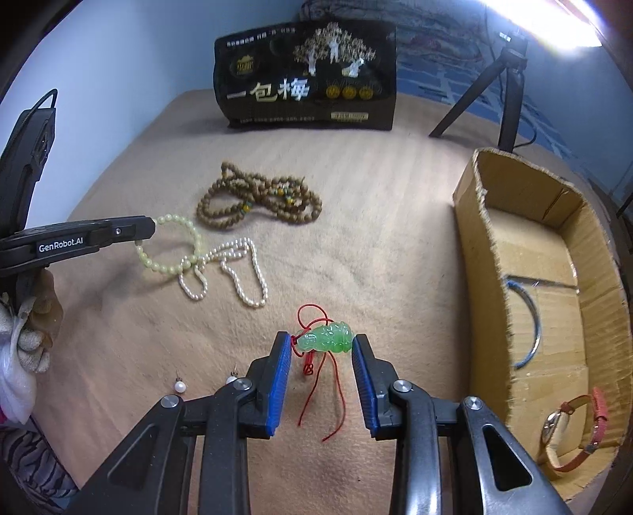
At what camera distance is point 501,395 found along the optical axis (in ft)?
0.262

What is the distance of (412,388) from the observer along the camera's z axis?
0.245 feet

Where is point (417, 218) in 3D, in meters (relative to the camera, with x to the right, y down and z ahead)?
(0.087, -0.050, 0.197)

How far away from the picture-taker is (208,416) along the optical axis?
2.50 inches

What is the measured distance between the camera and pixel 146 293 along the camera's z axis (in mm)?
183

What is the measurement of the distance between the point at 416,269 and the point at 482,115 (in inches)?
17.45

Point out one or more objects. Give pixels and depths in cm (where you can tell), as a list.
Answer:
- open cardboard box (487,254): 11.6 cm
- tan blanket (376,238): 19.0 cm
- tripod (512,99)
- white pearl necklace (234,273)
- red-strapped watch (570,428)
- green jade pendant (326,337): 12.1 cm

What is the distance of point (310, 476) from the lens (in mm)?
114

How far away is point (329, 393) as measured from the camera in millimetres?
140

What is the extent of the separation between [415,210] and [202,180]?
234 mm

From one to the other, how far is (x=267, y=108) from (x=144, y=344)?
0.302m

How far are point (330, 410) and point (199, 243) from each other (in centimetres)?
17.5

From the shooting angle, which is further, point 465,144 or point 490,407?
point 465,144

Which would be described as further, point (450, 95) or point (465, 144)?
point (450, 95)

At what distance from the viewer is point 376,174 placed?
0.744 ft

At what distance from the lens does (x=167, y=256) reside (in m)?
0.199

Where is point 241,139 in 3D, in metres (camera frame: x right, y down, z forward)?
(-0.103, -0.183, 0.281)

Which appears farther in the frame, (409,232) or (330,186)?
(330,186)
